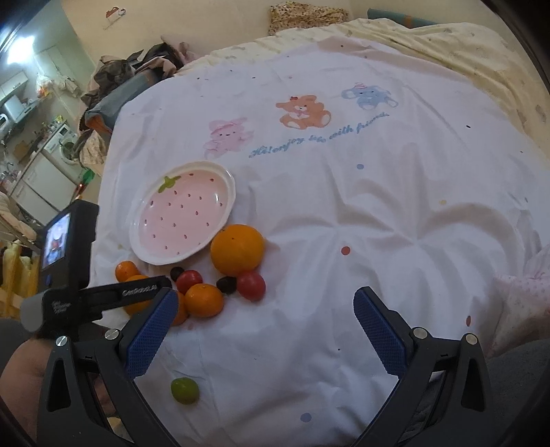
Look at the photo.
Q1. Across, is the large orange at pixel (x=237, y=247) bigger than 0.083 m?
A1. no

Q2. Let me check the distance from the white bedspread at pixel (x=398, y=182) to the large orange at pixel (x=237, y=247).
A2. 0.223 m

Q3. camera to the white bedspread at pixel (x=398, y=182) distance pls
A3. 0.240 m

